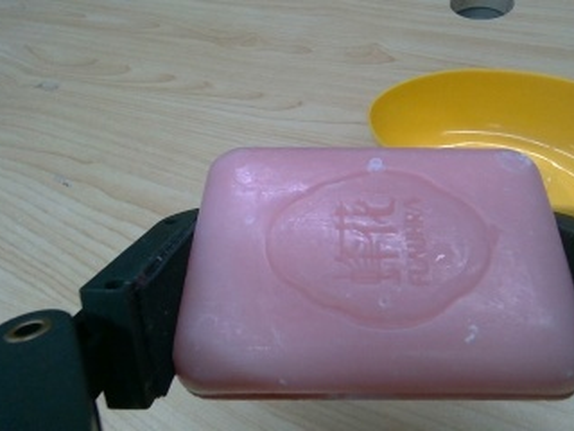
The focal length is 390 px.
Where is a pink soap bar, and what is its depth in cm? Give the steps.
Location: (379, 286)
Opposite edges: (187, 273), (569, 273)
Apparent size = 569 - 187 = 382 px
Actual size ≈ 7.1 cm
Distance from the camera = focal length × actual size / apparent size = 390 × 7.1 / 382 = 7.2 cm
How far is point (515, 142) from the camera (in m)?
0.20
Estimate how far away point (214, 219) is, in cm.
7.7
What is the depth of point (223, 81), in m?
0.30
